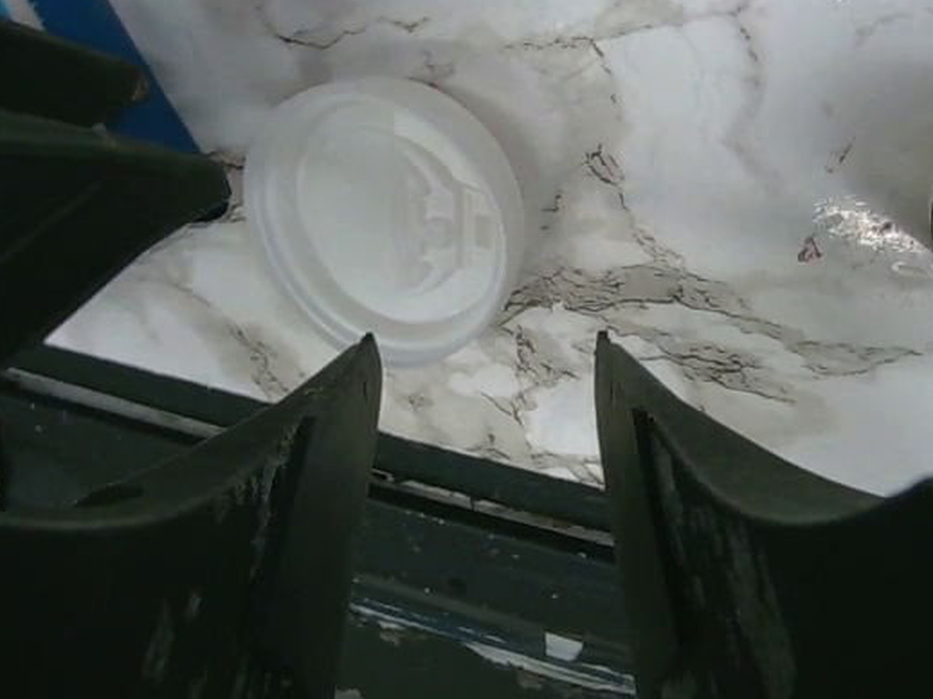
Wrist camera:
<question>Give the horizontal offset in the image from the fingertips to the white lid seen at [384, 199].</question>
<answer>left: 1.5 inches</answer>
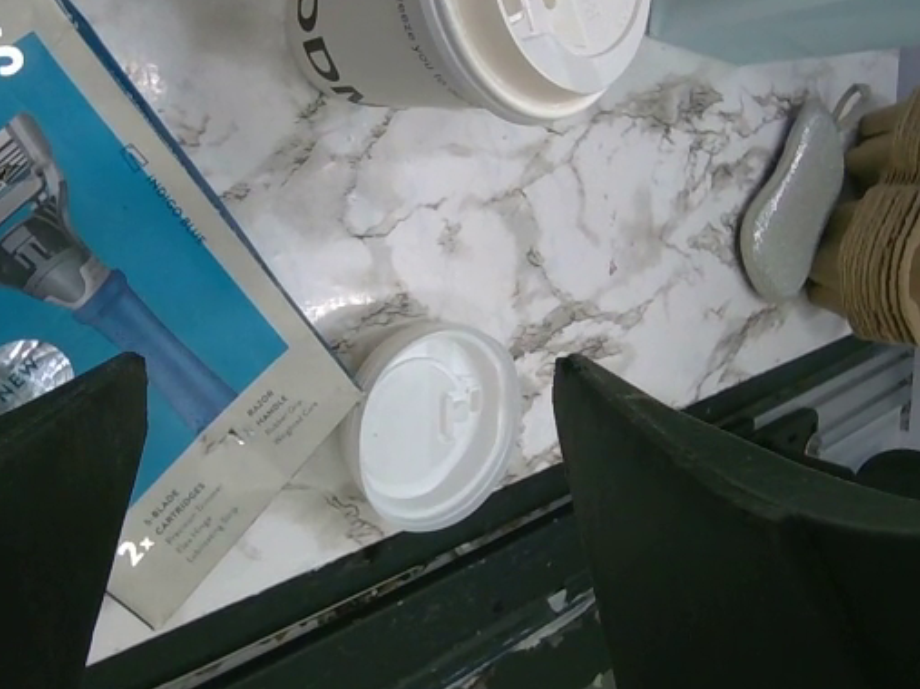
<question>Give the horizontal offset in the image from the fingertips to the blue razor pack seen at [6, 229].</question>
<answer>left: 4.1 inches</answer>
